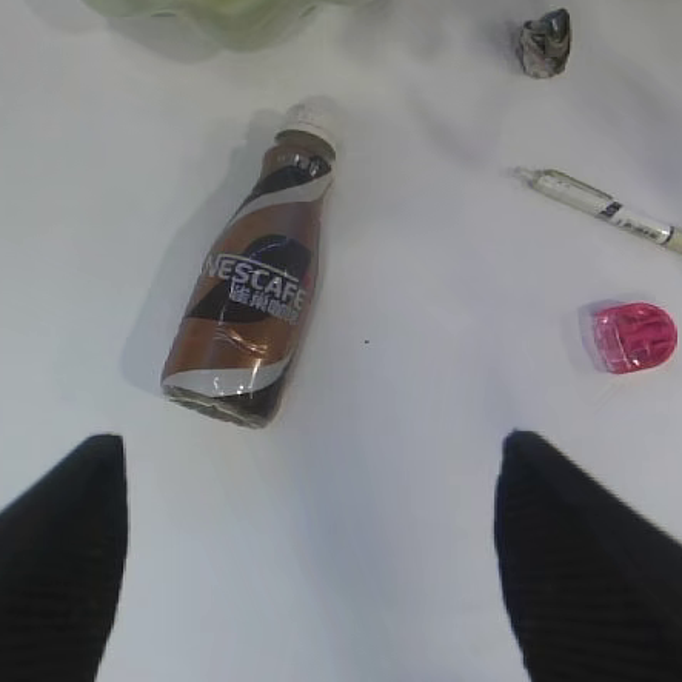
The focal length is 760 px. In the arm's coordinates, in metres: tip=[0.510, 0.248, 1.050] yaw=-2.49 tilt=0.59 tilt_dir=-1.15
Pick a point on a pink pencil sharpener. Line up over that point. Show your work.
Pink pencil sharpener: pixel (635, 336)
Going straight down, the gripper lands at: (224, 457)
Gap right in the picture ~ 0.222 m
Gap up in the picture ~ 0.066 m
Picture right, in the arm's axes = (cos(yaw), sin(yaw)) = (cos(-2.49), sin(-2.49)) = (-0.795, -0.606)
Picture up, in the arm's axes = (-sin(yaw), cos(yaw)) = (0.606, -0.795)
Move = gap right * picture right + gap up * picture up = 0.222 * (-0.795, -0.606) + 0.066 * (0.606, -0.795) = (-0.136, -0.187) m
New position = tip + move = (0.510, 0.248) + (-0.136, -0.187) = (0.374, 0.061) m
Distance to move = sqrt((-0.136)**2 + (-0.187)**2) = 0.231 m
Lined up already (within 0.02 m)? 0.231 >= 0.02, so no
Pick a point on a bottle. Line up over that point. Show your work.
Bottle: pixel (242, 331)
Going straight down, the gripper lands at: (224, 457)
Gap right in the picture ~ 0.004 m
Gap up in the picture ~ 0.056 m
Picture right, in the arm's axes = (cos(yaw), sin(yaw)) = (cos(-2.49), sin(-2.49)) = (-0.795, -0.606)
Picture up, in the arm's axes = (-sin(yaw), cos(yaw)) = (0.606, -0.795)
Move = gap right * picture right + gap up * picture up = 0.004 * (-0.795, -0.606) + 0.056 * (0.606, -0.795) = (0.031, -0.047) m
New position = tip + move = (0.510, 0.248) + (0.031, -0.047) = (0.541, 0.201) m
Distance to move = sqrt(0.031**2 + (-0.047)**2) = 0.056 m
Lined up already (within 0.02 m)? 0.056 >= 0.02, so no
